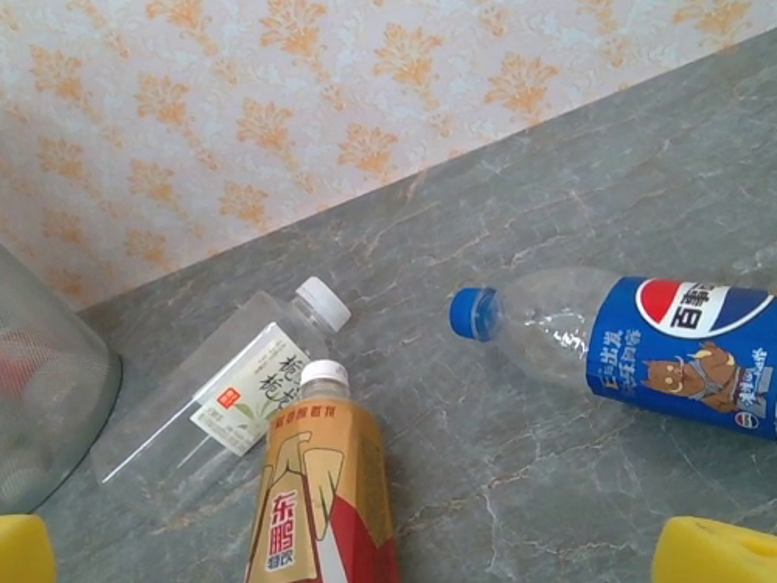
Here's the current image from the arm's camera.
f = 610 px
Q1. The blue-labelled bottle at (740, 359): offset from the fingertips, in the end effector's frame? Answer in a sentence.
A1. You'd move 6.0 inches to the right, 1.8 inches down and 5.3 inches forward.

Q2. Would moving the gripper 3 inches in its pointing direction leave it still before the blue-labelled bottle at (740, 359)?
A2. yes

